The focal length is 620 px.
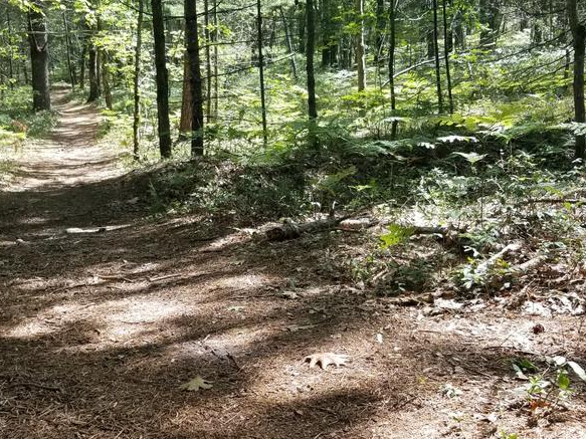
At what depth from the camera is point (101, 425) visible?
340cm

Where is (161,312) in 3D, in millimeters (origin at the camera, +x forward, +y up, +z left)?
(5385, -838, 1181)

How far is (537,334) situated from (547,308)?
0.50 meters

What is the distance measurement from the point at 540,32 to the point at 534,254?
18974 mm

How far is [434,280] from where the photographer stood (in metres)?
5.56

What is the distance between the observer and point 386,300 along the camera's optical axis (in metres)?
5.36

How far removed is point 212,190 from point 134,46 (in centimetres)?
1230

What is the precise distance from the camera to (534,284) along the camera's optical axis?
5.33m

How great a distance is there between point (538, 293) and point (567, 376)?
1.68 metres

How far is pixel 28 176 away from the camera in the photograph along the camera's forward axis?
1424cm

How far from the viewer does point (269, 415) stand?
140 inches

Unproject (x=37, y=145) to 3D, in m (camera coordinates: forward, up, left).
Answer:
(20.09, 2.45, 8.50)

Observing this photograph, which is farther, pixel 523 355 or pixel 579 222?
pixel 579 222

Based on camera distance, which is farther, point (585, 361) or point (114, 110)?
point (114, 110)

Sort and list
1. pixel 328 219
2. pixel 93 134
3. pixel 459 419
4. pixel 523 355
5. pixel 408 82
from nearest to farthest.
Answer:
pixel 459 419 < pixel 523 355 < pixel 328 219 < pixel 408 82 < pixel 93 134

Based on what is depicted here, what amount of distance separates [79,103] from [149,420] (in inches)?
1469

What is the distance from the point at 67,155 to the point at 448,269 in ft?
51.6

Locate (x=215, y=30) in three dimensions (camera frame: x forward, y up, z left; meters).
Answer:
(19.07, 5.63, 2.40)

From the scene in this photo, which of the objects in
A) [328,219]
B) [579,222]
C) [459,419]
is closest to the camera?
[459,419]

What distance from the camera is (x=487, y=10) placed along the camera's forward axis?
3605cm

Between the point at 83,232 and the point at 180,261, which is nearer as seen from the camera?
the point at 180,261

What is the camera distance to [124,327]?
498cm

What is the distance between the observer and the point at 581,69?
30.2 feet
